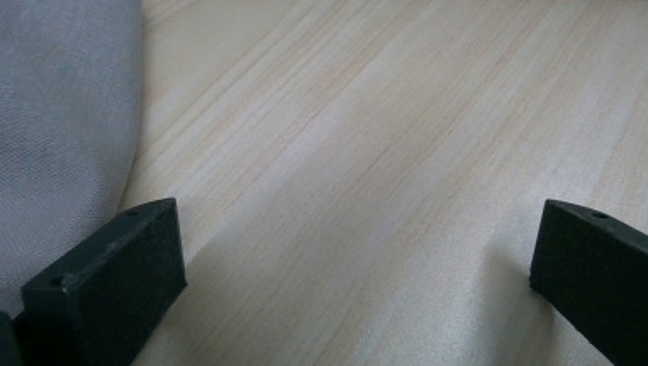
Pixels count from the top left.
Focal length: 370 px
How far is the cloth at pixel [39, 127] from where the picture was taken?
8.8 cm
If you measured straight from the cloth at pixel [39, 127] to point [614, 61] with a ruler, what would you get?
18.3 cm
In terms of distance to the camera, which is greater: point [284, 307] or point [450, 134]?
Point [450, 134]
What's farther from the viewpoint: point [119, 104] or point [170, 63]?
Point [170, 63]
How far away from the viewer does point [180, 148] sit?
11.7 cm
